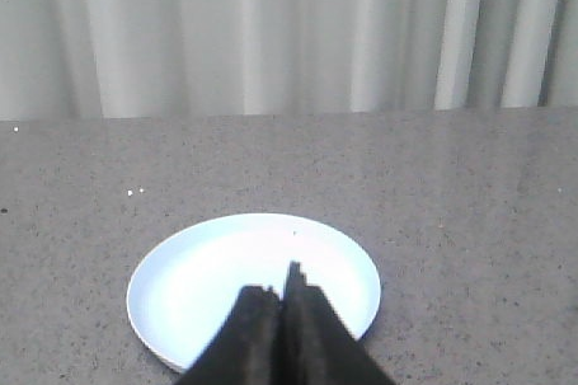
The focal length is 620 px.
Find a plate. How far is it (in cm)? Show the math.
Location: (188, 280)
Opposite edges: (127, 307), (373, 262)
Size in pixels = √((373 − 127)² + (307 − 262)²) = 250 px
Physical size ≈ 18.5 cm
Depth = focal length × physical size ÷ size in pixels = 620 × 18.5 ÷ 250 = 45.9 cm
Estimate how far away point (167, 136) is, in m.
0.722
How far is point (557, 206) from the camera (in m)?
0.577
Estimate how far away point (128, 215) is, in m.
0.577
